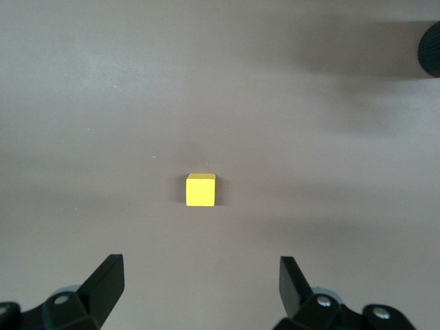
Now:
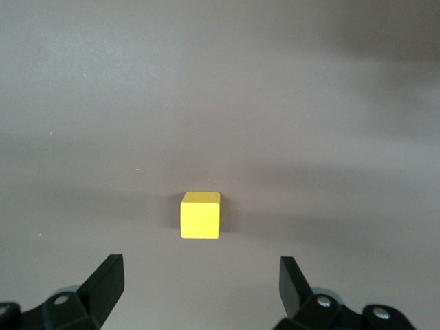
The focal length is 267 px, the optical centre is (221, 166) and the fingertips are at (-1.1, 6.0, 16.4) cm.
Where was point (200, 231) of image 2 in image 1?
[201, 200]
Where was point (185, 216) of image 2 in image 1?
[189, 188]
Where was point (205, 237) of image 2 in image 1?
[205, 205]
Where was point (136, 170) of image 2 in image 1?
[151, 157]
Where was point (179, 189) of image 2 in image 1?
[184, 171]
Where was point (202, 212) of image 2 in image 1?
[202, 186]
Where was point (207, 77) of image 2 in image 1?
[205, 87]
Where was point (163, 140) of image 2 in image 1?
[172, 134]
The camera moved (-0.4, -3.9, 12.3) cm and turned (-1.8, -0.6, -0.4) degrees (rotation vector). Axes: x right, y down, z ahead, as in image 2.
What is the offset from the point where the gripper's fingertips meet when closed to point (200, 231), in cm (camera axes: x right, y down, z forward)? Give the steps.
In image 1: (201, 200)
Lens distortion: small
With the camera's turn undone = (201, 200) rotated by (1.8, 0.6, 0.4) degrees = (204, 191)
Disparity in y = 191 - 231 = -40 px
Pixels from centre = 191 - 166 = 25 px
Depth = (focal length * move down - pixels from centre * move ahead) / disparity = (267 * (-3.9) - 25 * 12.3) / (-40) = (-1041.3 - 307.5) / (-40) = -1348.8 / (-40) = 33.7 cm
Right of the camera = (x - centre x) * depth / focal length = (200 - 221) * 33.7 / 267 = -2.7 cm
Down from the camera = (y - centre y) * depth / focal length = (231 - 166) * 33.7 / 267 = 8.2 cm
Offset = (right, down, depth) - fingertips = (-2.7, 8.2, 33.7) - (-1.1, 6.0, 16.4) = (-1.6, 2.2, 17.3) cm
Between the fingers? no
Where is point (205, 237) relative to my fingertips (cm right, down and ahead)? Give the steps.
In image 1: (205, 205)
Lens distortion: small
With the camera's turn undone = (205, 205) rotated by (1.8, 0.6, 0.4) degrees = (208, 196)
Disparity in y = 196 - 237 = -41 px
Pixels from centre = 196 - 166 = 30 px
Depth = (focal length * move down - pixels from centre * move ahead) / disparity = (267 * (-3.9) - 30 * 12.3) / (-41) = (-1041.3 - 369) / (-41) = -1410.3 / (-41) = 34.4 cm
Right of the camera = (x - centre x) * depth / focal length = (205 - 221) * 34.4 / 267 = -2.1 cm
Down from the camera = (y - centre y) * depth / focal length = (237 - 166) * 34.4 / 267 = 9.1 cm
Offset = (right, down, depth) - fingertips = (-2.1, 9.1, 34.4) - (-1.1, 6.0, 16.4) = (-1.0, 3.1, 18.0) cm
Between the fingers? no
